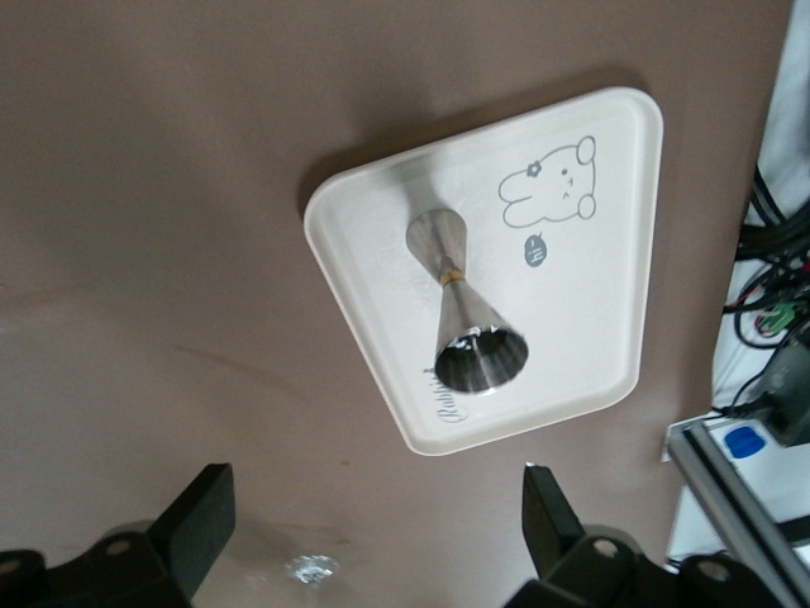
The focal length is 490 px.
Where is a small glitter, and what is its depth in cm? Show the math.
Location: (310, 571)
Endpoints: (286, 571), (338, 571)
Span in pixels = 338 - 286 = 52 px
Physical span ≈ 6.9 cm
Depth = focal length * physical span / span in pixels = 490 * 6.9 / 52 = 65.0 cm
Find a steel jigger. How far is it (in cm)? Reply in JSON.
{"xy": [461, 316], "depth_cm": 23.4}
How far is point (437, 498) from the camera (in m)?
0.566
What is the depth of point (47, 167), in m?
0.257
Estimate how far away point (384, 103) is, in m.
0.264
